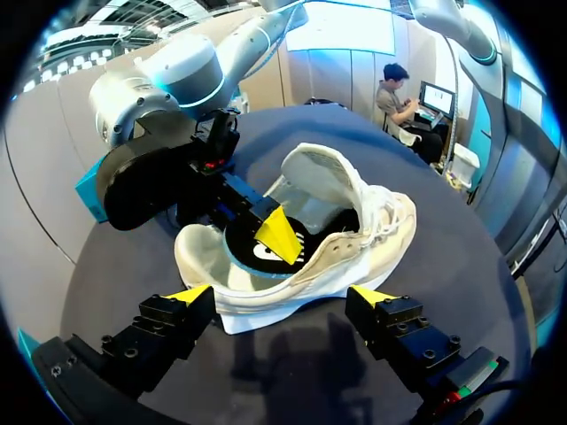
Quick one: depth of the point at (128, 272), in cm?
23.6 cm
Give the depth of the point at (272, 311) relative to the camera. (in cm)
17.0 cm
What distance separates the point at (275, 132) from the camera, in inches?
22.4 in
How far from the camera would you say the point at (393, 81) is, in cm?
120.2 cm
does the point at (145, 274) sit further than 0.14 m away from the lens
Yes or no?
yes
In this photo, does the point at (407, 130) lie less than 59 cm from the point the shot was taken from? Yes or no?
no
